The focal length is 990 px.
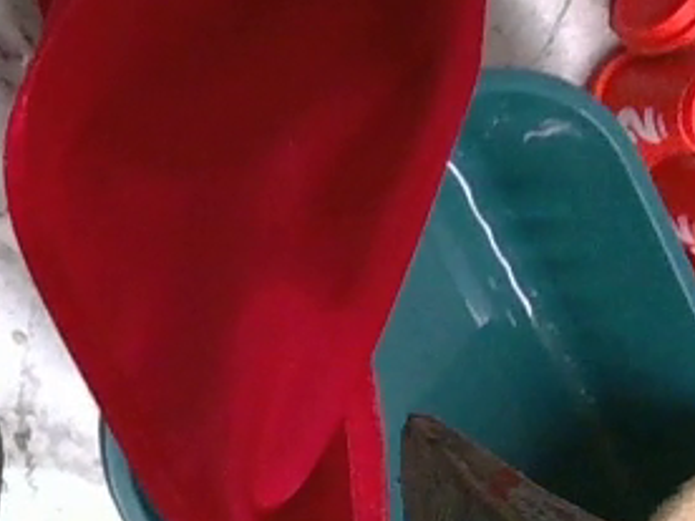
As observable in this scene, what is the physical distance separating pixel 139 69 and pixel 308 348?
0.088 meters

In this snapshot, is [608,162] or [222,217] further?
[608,162]

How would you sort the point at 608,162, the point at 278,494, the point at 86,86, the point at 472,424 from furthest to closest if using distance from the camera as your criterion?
the point at 472,424 > the point at 608,162 > the point at 86,86 > the point at 278,494

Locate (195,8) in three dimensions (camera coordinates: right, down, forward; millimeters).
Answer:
(-41, -67, 262)

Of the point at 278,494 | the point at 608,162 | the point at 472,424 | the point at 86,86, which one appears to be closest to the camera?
the point at 278,494

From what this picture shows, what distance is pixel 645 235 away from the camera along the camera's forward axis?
0.925 ft

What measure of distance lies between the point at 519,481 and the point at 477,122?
174mm

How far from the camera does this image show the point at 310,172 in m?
0.226

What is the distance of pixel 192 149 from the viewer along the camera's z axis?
232 mm

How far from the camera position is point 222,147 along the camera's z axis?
0.232m

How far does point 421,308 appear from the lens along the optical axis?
325 mm

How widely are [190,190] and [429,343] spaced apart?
4.99 inches

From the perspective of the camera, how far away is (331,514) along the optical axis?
214 mm

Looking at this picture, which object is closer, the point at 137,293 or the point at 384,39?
the point at 137,293

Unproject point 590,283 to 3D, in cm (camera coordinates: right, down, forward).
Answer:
(7.3, 0.7, 31.5)

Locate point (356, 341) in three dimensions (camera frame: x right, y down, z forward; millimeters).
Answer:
(1, 17, 214)

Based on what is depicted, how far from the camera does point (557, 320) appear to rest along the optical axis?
0.338 m

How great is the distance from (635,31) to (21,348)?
21.3 centimetres

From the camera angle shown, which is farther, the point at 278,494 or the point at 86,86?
the point at 86,86

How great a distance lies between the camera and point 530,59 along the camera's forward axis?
0.332 meters

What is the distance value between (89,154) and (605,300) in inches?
6.57

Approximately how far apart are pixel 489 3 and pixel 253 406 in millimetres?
173

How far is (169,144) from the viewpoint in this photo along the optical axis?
0.234 metres
